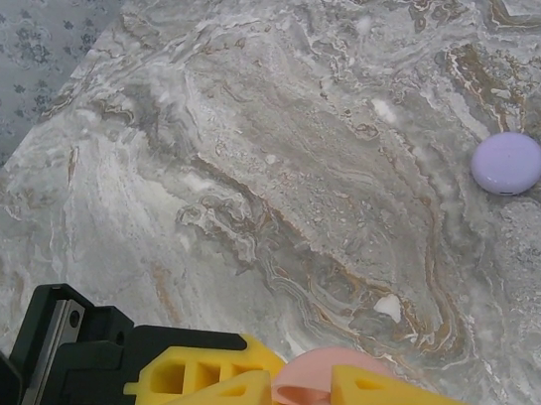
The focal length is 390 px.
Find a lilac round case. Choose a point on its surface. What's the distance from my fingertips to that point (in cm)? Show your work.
Where the fingertips would meet: pixel (300, 385), depth ~ 9.3 cm
Lilac round case: pixel (507, 163), depth ~ 28.4 cm
Ahead = object depth - fingertip depth = 28.4 - 9.3 = 19.1 cm
Right of the fingertips ~ 15.5 cm
Down from the fingertips ~ -9.1 cm
Total distance = sqrt(ahead**2 + right**2 + down**2) = sqrt(19.1**2 + 15.5**2 + (-9.1)**2) = 26.2 cm
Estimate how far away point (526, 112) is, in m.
0.312
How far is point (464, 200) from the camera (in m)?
0.305
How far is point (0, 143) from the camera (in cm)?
54.9
